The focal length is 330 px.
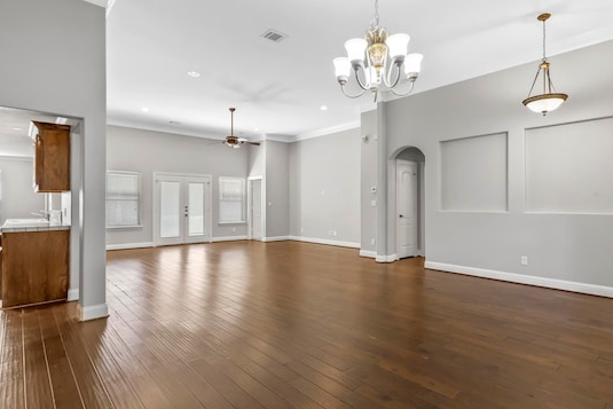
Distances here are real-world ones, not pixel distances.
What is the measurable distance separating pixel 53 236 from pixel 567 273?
21.8 feet

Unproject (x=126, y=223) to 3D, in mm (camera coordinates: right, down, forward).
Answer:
(-4678, 494, 8961)

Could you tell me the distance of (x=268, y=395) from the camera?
210 centimetres

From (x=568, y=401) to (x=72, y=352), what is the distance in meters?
3.56

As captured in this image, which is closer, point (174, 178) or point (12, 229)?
point (12, 229)

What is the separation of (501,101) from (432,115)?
1170 millimetres

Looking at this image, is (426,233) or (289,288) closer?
(289,288)

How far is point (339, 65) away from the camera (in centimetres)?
316

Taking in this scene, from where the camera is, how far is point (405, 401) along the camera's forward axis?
78.4 inches

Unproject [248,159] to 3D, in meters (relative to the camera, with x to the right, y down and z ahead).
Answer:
(-1.92, -1.51, 11.14)

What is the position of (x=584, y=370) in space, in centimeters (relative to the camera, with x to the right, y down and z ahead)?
(200, 119, 230)

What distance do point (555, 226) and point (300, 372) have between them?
4159 millimetres

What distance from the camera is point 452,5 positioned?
3469 mm

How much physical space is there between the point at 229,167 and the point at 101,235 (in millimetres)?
7224

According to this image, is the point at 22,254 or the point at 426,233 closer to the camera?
the point at 22,254

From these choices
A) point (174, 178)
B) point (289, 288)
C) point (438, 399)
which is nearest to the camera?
point (438, 399)

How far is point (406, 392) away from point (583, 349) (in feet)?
5.64

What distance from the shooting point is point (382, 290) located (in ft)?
14.8

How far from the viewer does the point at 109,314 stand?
3.72 m

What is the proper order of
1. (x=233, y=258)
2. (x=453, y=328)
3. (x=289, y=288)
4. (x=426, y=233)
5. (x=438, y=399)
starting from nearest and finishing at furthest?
(x=438, y=399), (x=453, y=328), (x=289, y=288), (x=426, y=233), (x=233, y=258)

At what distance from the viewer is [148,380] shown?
7.62ft

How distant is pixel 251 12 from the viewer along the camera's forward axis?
3.70 meters

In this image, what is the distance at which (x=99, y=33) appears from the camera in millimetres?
3565
